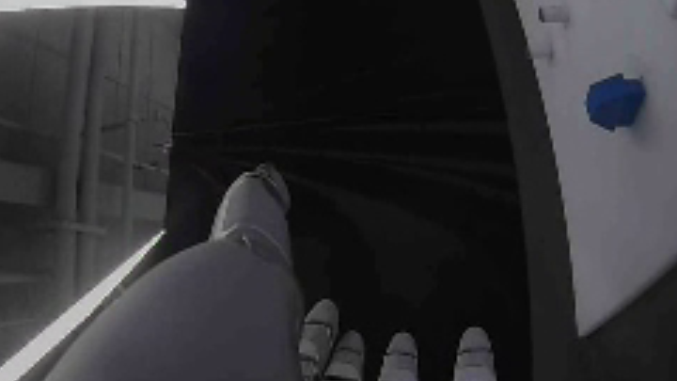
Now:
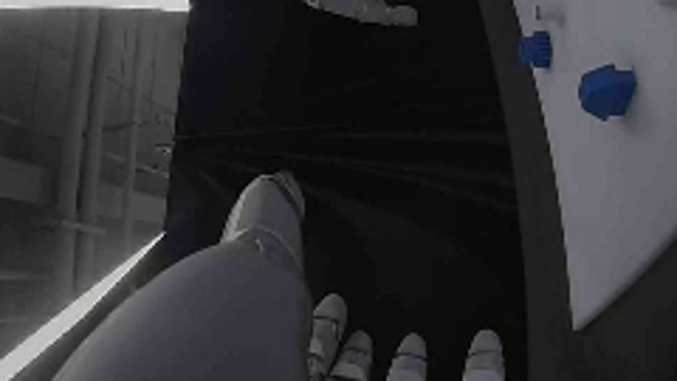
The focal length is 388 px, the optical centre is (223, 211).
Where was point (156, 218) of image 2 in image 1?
[156, 216]
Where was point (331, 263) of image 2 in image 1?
[330, 257]
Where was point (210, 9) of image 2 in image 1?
[205, 5]
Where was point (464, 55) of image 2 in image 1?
[462, 44]
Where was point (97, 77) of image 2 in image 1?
[93, 77]
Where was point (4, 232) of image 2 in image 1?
[4, 236]
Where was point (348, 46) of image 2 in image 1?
[345, 38]
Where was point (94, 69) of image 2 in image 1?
[90, 68]
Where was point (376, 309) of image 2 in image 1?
[377, 304]
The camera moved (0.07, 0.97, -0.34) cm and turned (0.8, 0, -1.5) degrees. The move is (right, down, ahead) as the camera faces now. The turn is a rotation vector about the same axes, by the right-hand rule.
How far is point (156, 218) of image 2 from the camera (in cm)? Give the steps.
In image 1: (156, 216)
Lens distortion: small
With the camera's turn undone = (156, 216) rotated by (-0.8, 0, 1.5) degrees = (156, 220)
Disparity in y = 220 - 218 = 2 px, too small to triangulate
Depth by eye ≈ 267.4 cm
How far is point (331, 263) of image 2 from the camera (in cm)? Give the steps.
In image 1: (330, 257)
Lens distortion: too large to triangulate
Depth by eye ≈ 98.4 cm
